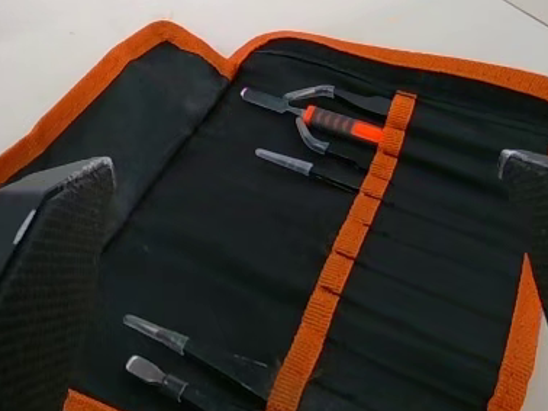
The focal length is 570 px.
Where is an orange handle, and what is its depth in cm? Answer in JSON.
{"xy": [319, 118], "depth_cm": 26.0}
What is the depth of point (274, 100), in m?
0.269
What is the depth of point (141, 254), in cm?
21.4
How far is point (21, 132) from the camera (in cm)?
25.1
